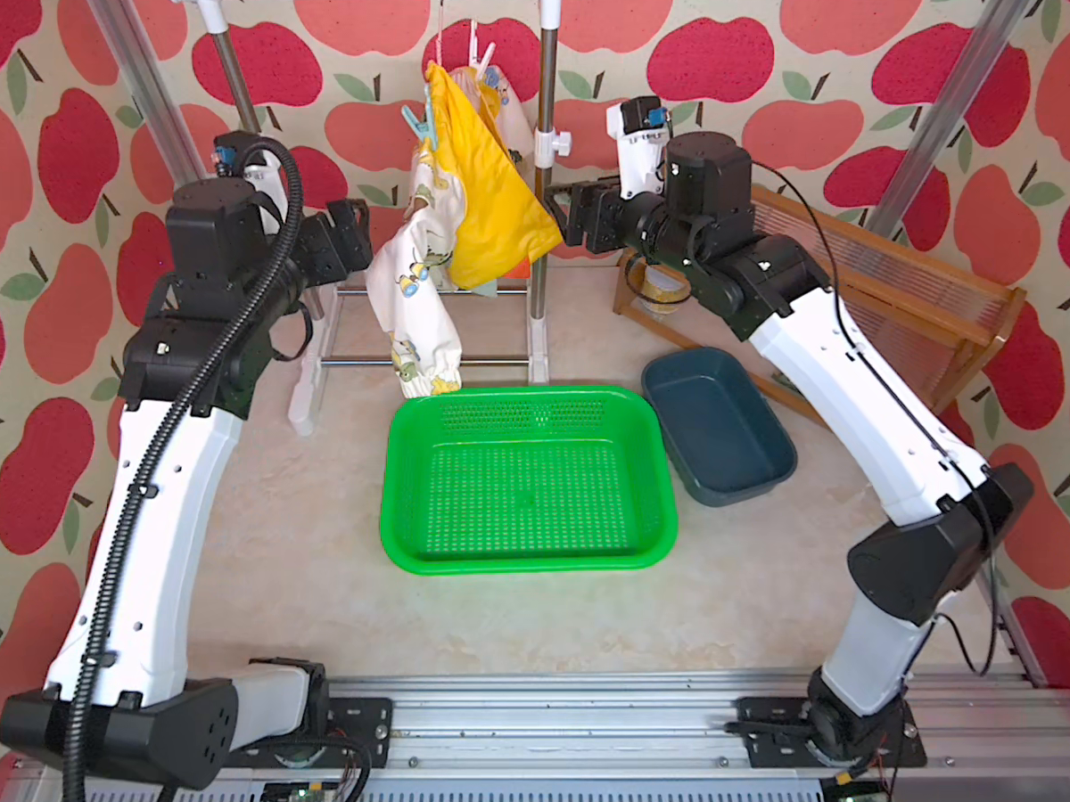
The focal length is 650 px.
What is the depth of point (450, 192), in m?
0.715
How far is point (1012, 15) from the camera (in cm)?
86.6
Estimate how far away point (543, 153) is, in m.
0.831
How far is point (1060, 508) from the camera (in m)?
0.803
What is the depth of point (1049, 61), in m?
0.830
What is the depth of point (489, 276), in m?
0.891
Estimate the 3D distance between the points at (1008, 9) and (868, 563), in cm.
80.4
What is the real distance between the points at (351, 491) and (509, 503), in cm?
22.9
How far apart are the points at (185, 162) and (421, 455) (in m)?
0.610
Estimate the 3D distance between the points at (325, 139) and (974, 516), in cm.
97.5
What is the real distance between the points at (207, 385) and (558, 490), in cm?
61.7
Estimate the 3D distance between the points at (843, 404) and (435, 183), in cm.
44.4
